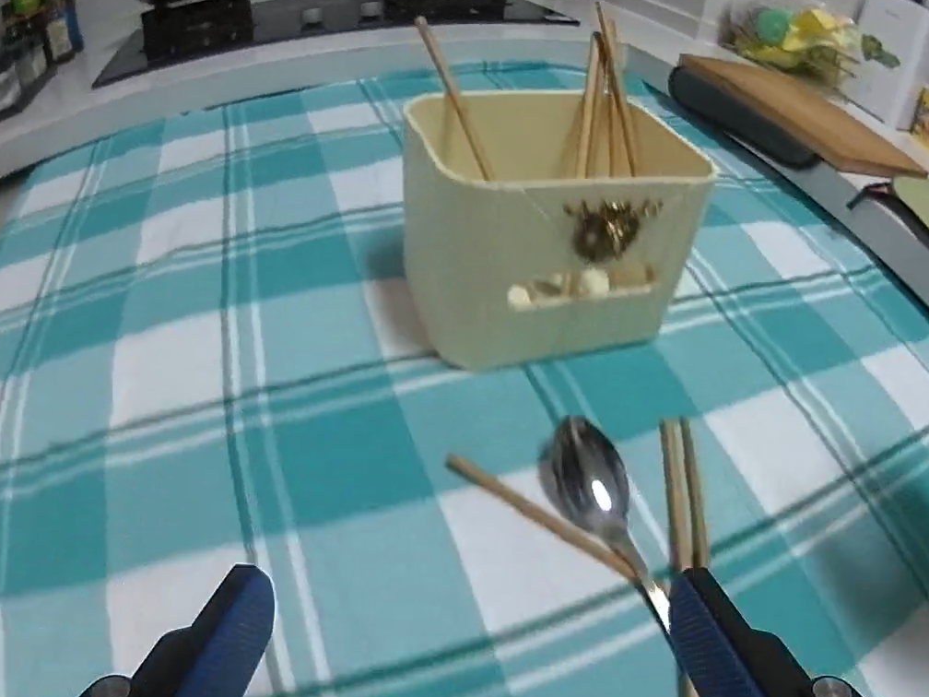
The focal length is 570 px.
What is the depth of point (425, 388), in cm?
32.5
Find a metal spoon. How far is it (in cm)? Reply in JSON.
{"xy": [587, 469], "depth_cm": 27.1}
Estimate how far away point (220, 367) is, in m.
0.326
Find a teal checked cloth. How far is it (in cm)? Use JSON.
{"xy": [193, 373], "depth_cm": 32.1}
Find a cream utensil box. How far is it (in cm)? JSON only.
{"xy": [535, 261], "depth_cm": 27.8}
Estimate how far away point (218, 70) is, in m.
0.556
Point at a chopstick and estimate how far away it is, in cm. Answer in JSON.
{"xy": [459, 465], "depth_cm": 28.9}
